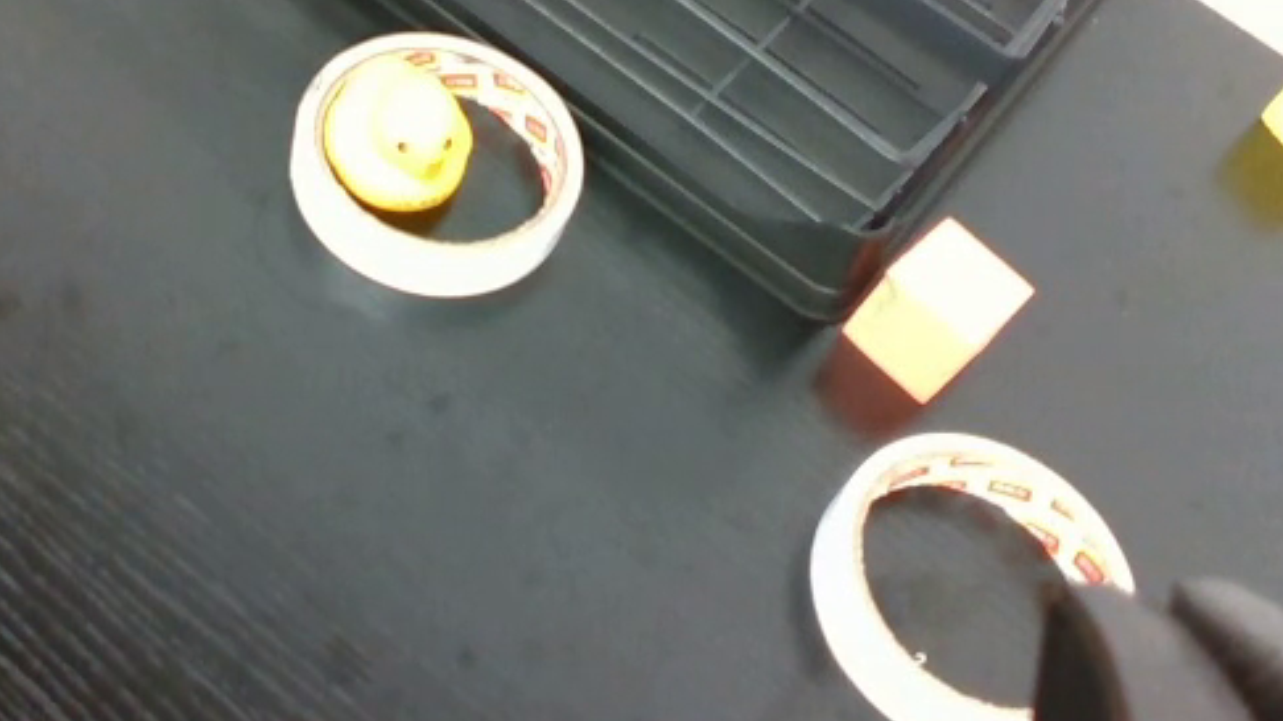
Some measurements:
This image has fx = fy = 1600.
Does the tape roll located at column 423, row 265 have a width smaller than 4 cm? nope
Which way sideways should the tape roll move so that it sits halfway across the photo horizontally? right
